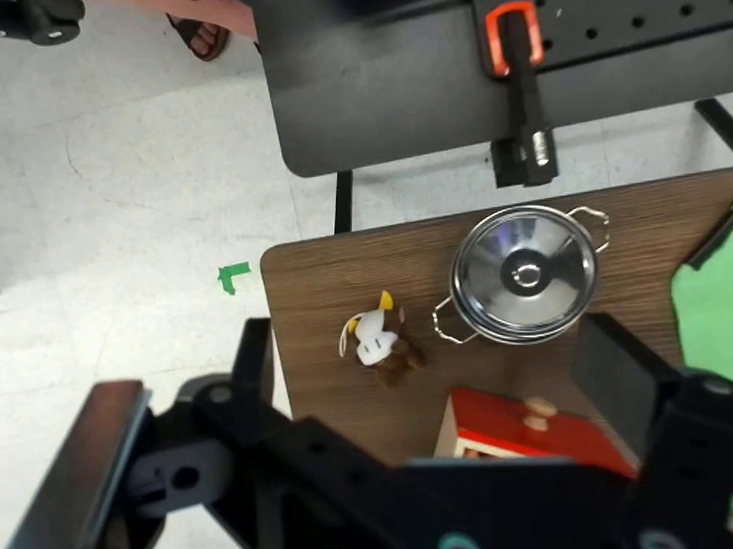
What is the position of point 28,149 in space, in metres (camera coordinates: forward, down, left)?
(1.255, -0.290, 0.782)

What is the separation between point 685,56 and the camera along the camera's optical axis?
0.344 m

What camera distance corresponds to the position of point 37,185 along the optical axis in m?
1.269

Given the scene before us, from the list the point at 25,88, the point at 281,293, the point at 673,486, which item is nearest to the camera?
the point at 673,486

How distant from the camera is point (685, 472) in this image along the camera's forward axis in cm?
8.6

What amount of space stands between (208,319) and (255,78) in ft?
1.772

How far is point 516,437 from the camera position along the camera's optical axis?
15.50 inches

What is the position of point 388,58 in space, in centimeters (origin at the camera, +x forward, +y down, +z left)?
(37.1, -14.3, -1.4)

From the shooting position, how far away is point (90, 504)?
0.255ft

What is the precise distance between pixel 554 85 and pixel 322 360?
0.280 meters

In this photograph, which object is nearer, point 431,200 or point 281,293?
point 281,293

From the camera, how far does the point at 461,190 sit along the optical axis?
1119 millimetres

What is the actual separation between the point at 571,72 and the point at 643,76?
42 mm

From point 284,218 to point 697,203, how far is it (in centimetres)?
88.1

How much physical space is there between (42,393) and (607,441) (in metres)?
1.373

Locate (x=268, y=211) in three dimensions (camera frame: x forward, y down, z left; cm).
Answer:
(119.6, -13.6, 21.2)

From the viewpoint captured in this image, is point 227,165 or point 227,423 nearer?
point 227,423

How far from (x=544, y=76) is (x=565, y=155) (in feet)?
2.578

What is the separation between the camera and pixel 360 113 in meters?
0.381

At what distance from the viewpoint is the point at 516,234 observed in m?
0.404

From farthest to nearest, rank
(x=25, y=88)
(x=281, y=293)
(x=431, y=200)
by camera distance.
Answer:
(x=25, y=88) > (x=431, y=200) > (x=281, y=293)

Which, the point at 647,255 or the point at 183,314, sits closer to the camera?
the point at 647,255

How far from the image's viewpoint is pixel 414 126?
378 mm
